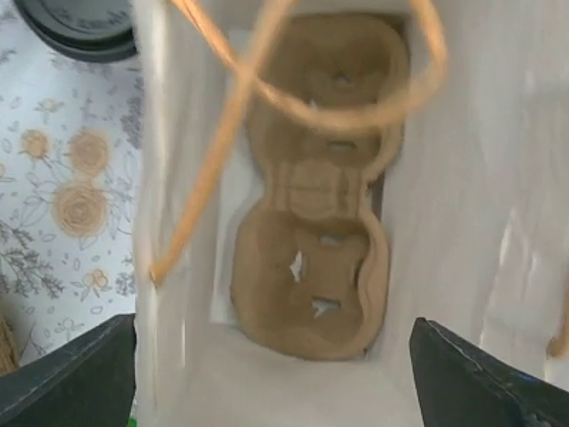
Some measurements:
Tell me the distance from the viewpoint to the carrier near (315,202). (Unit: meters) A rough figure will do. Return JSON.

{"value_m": 0.35}

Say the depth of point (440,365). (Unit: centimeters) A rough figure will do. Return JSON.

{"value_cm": 12}

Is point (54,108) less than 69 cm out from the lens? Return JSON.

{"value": true}

